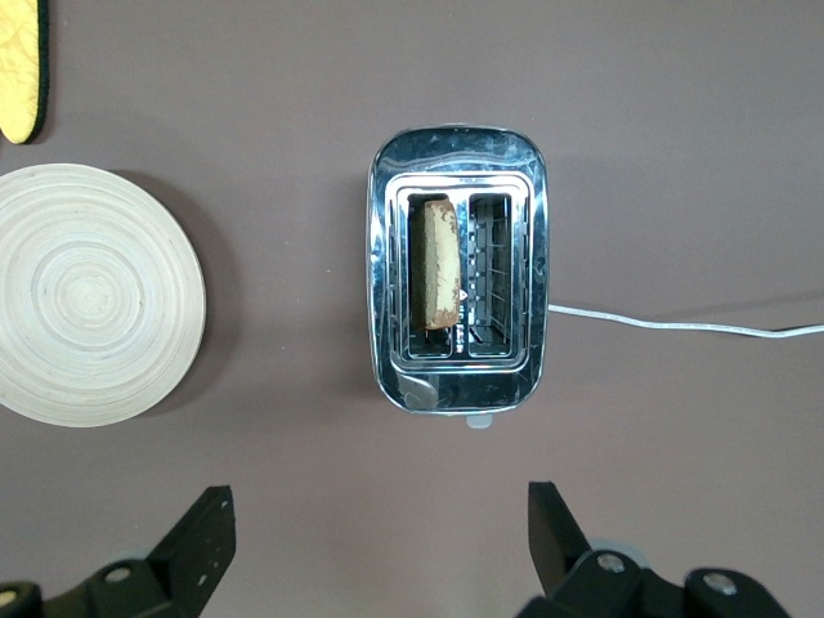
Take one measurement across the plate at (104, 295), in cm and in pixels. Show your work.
Physical span ≈ 29.6 cm
Opposite edges: (103, 171), (103, 424)
Apparent span = 424 - 171 = 253 px
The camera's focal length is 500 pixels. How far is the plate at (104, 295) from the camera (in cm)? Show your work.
Distance from the camera = focal length · physical span / apparent span = 500 · 29.6 / 253 = 58.5 cm
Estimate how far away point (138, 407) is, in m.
0.59
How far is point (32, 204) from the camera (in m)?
0.56
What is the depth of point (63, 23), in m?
0.56
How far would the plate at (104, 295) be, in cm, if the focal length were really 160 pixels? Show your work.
Distance from the camera = focal length · physical span / apparent span = 160 · 29.6 / 253 = 18.7 cm
